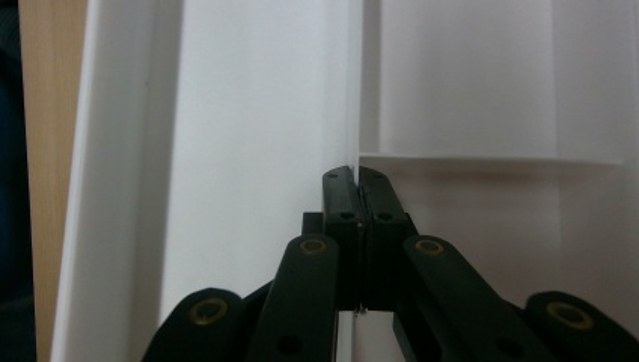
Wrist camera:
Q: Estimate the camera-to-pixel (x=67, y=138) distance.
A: 0.264 meters
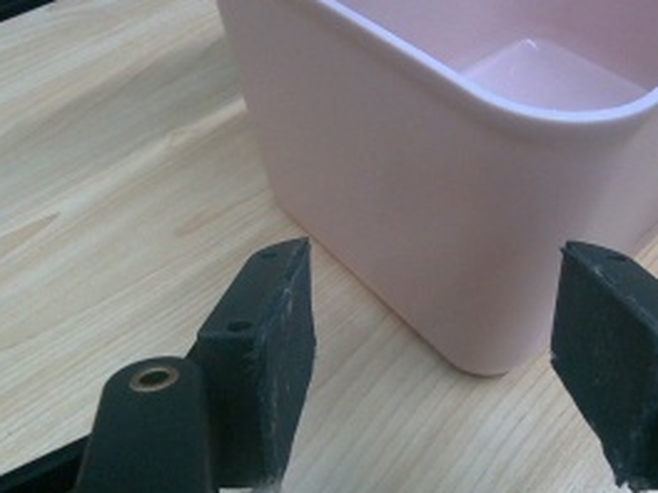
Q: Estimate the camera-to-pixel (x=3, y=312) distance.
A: 0.244 meters
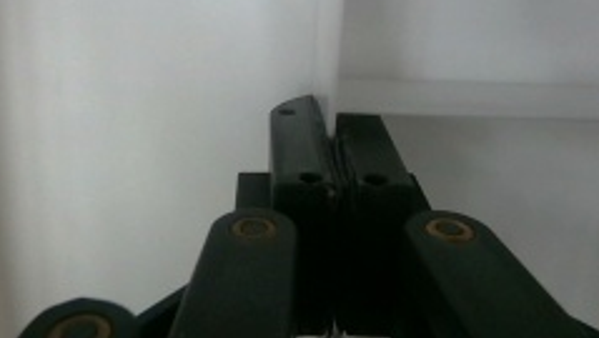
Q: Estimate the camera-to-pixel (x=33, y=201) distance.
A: 0.145 meters
